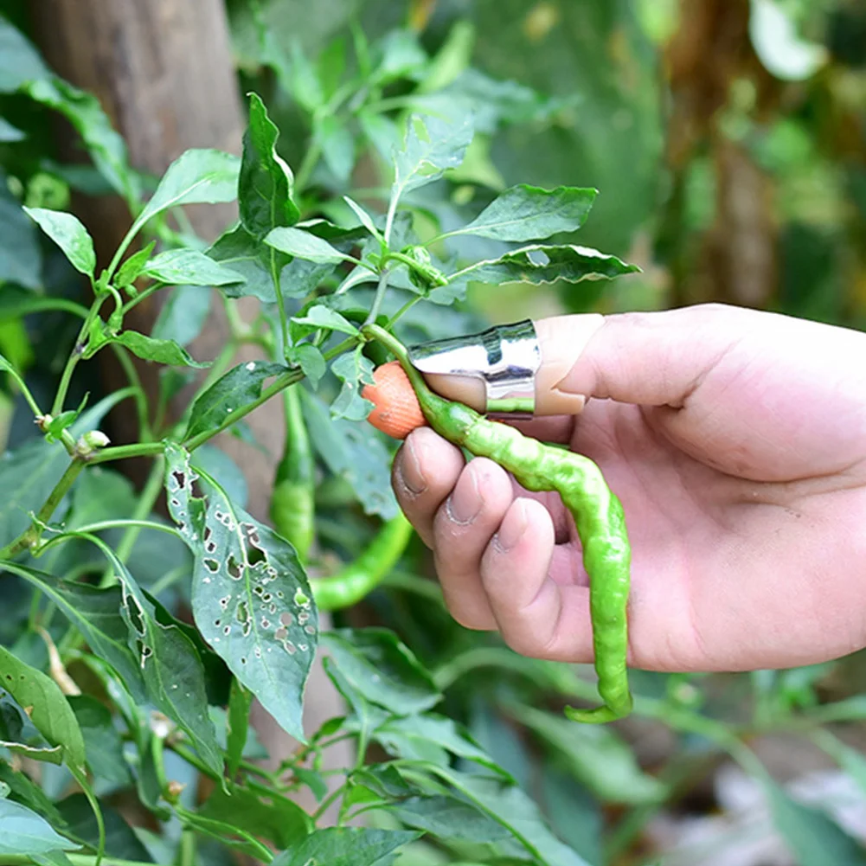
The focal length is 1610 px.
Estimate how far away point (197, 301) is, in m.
0.565
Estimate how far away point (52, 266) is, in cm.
68.8
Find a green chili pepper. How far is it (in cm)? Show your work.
Location: (574, 498)
Endpoints: (373, 324), (630, 709)
Apparent size = √((630 - 373)² + (709 - 324)²) = 463 px
Actual size ≈ 13.6 cm
Depth = focal length · actual size / apparent size = 1610 · 13.6 / 463 = 47.3 cm
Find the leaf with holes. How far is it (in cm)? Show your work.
Location: (246, 594)
Endpoints: (170, 444), (300, 737)
Apparent size = √((300 - 170)² + (737 - 444)²) = 321 px
Actual size ≈ 8.6 cm
Depth = focal length · actual size / apparent size = 1610 · 8.6 / 321 = 43.1 cm
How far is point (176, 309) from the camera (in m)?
0.559
